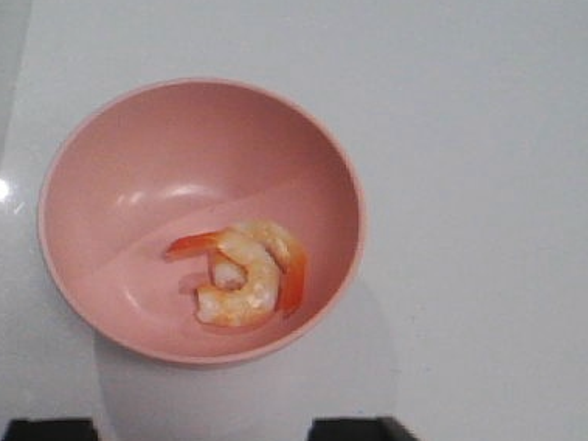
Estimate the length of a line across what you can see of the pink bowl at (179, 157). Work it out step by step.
True size ≈ 13.3 cm
Edge pixels: (39, 222), (365, 222)
Size in the image = 365 - 39 = 326 px
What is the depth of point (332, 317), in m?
0.359
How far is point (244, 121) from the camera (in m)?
0.352
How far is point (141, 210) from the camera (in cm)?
36.8
